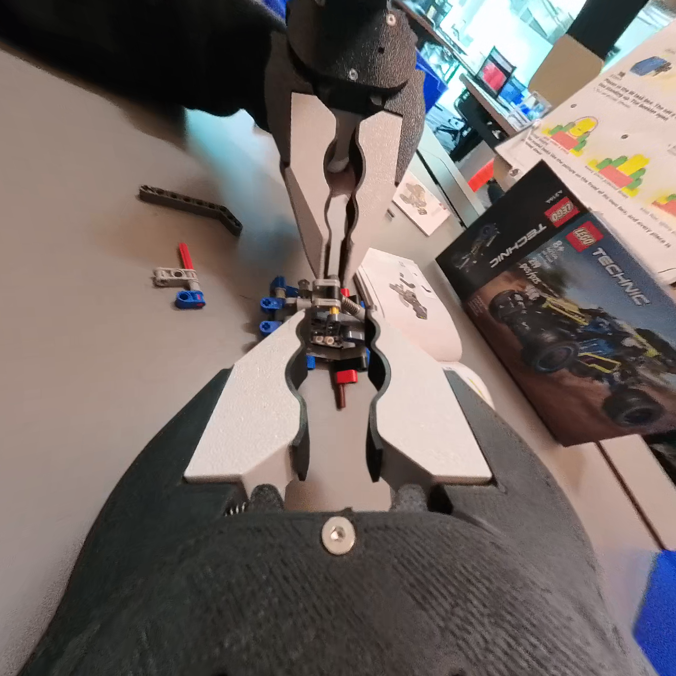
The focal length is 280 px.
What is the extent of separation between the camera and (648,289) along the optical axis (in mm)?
233

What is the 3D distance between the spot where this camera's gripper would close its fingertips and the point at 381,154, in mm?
94

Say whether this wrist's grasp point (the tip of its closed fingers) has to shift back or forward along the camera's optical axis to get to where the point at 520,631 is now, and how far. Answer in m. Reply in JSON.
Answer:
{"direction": "back", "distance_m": 0.113}

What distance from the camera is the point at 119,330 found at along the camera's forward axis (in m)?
0.144

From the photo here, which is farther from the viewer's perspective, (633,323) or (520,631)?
(633,323)

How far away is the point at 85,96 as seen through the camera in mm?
207

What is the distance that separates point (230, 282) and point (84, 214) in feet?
0.281

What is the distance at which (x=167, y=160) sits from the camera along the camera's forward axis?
0.715 feet

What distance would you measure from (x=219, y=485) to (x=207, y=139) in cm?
30.1

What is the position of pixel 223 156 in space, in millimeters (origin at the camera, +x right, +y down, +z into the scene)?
(-103, -164, 256)

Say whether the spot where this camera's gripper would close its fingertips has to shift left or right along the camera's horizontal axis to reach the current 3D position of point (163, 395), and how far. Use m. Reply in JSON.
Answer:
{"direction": "left", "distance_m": 0.086}

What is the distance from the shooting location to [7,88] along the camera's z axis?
17.8cm

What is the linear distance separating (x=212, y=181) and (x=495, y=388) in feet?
1.086

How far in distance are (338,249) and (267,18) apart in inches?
6.55

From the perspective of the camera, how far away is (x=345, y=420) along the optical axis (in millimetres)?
186

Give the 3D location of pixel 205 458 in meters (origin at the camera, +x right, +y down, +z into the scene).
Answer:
(-0.031, 0.028, 0.066)

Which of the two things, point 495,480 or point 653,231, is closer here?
point 495,480

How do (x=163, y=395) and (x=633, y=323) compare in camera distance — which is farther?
(x=633, y=323)

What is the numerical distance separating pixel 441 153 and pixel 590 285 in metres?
0.587

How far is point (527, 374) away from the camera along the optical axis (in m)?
0.310

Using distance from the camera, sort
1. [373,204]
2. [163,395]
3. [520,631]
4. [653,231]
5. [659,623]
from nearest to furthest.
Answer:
[520,631] → [163,395] → [373,204] → [659,623] → [653,231]

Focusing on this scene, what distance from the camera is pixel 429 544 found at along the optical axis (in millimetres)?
49

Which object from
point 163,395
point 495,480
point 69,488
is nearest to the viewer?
point 495,480

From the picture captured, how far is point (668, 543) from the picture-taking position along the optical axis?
0.325m

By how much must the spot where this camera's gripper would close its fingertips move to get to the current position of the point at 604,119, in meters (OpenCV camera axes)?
(0.342, -0.266, 0.212)

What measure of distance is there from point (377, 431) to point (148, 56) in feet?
1.034

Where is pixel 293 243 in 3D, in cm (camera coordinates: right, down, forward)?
(-3.9, -8.2, 24.6)
